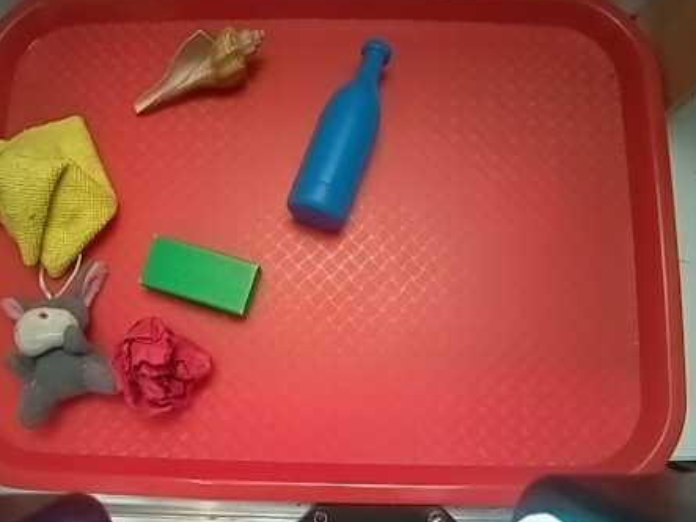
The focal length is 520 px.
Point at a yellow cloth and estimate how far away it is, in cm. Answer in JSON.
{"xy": [40, 181], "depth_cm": 27.9}
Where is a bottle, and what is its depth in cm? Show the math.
Location: (337, 154)
Opposite edges: (310, 226), (383, 41)
Size in the image = √((383 - 310)² + (226 - 41)²) = 199 px
Actual size ≈ 11.3 cm
Distance from the camera = focal length · actual size / size in the image = 520 · 11.3 / 199 = 29.5 cm
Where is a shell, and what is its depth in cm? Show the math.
Location: (205, 63)
Opposite edges: (189, 38), (203, 87)
Size in the image = √((203 - 189)² + (87 - 38)²) = 51 px
Actual size ≈ 2.9 cm
Distance from the camera = focal length · actual size / size in the image = 520 · 2.9 / 51 = 29.6 cm
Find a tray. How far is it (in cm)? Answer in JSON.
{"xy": [456, 348], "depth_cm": 29.8}
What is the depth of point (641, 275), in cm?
29.7
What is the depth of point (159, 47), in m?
0.318
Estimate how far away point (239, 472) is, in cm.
28.9
